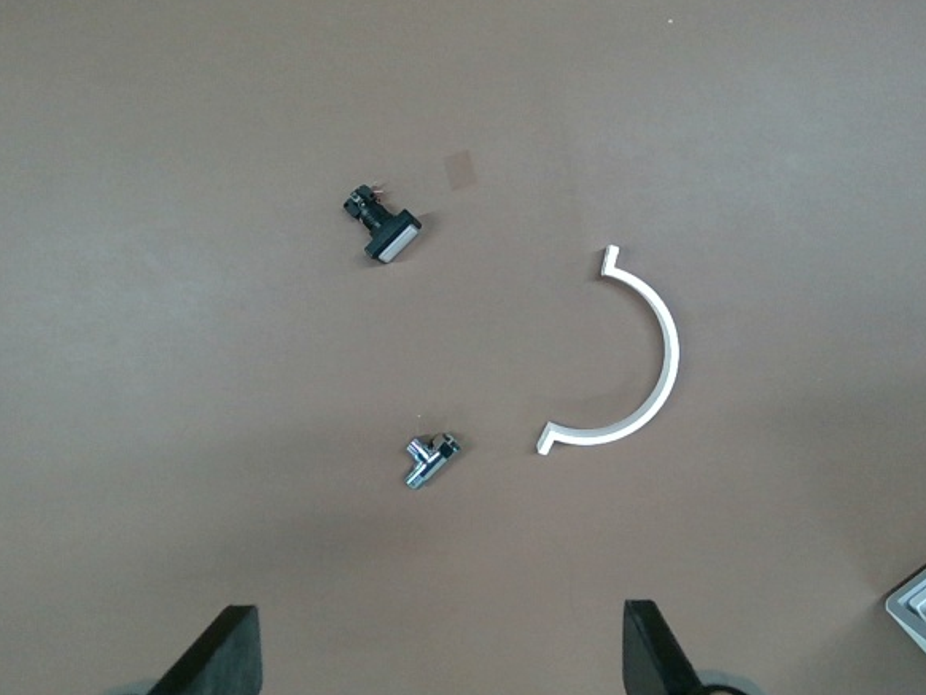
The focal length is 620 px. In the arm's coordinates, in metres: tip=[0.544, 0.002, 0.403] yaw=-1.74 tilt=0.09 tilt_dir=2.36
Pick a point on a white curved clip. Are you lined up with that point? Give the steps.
White curved clip: at (554, 433)
Going straight down, the gripper lands at: (496, 379)
Error right in the image: about 0.052 m
Error up in the image: about -0.047 m
Image right, in the arm's axes = (cos(yaw), sin(yaw)) = (cos(-1.74), sin(-1.74)) = (-0.168, -0.986)
Image up, in the arm's axes = (-sin(yaw), cos(yaw)) = (0.986, -0.168)
Move = error right * image right + error up * image up = 0.052 * (-0.168, -0.986) + (-0.047) * (0.986, -0.168) = (-0.055, -0.043) m
Target = tip + move = (0.544, 0.002) + (-0.055, -0.043) = (0.489, -0.041) m
Distance to move = sqrt((-0.055)^2 + (-0.043)^2) = 0.070 m
Lined up (within 0.02 m)? 0.070 >= 0.02, so no
